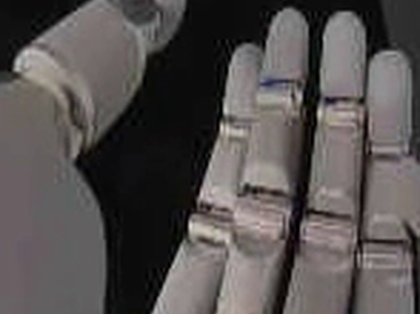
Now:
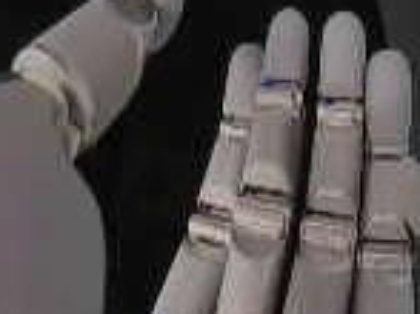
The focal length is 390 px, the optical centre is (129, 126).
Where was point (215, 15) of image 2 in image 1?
[216, 14]
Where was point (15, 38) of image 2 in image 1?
[16, 38]
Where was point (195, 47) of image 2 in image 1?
[196, 46]
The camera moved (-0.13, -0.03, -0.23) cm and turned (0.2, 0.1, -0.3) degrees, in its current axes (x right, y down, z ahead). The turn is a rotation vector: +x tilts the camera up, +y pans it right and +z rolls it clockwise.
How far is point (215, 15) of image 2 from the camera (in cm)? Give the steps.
In image 1: (216, 14)
Lens distortion: too large to triangulate
Depth by eye ≈ 73.5 cm
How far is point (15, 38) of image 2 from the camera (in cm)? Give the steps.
In image 1: (16, 38)
Lens distortion: too large to triangulate
Depth by eye ≈ 87.3 cm
